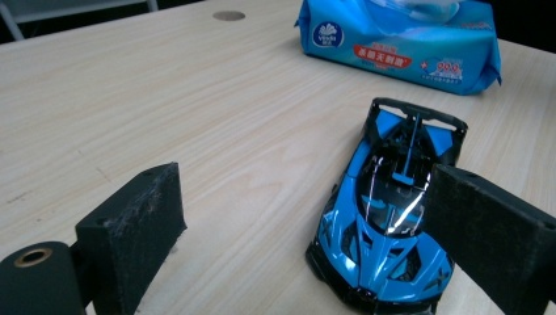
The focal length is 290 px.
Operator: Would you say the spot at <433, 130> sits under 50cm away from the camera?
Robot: Yes.
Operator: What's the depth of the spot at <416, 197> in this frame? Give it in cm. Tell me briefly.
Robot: The distance between the lens and the spot at <416, 197> is 15.7cm.
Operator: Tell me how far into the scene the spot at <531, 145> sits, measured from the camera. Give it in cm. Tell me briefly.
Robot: The spot at <531, 145> has a depth from the camera of 24.2cm.
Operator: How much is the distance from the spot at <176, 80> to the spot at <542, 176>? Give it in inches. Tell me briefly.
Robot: Going straight from the spot at <176, 80> to the spot at <542, 176> covers 12.8in.
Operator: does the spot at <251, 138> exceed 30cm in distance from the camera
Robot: No.
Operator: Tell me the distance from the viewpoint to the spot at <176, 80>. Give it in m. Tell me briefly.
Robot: Measured from the camera, the spot at <176, 80> is 0.286m away.
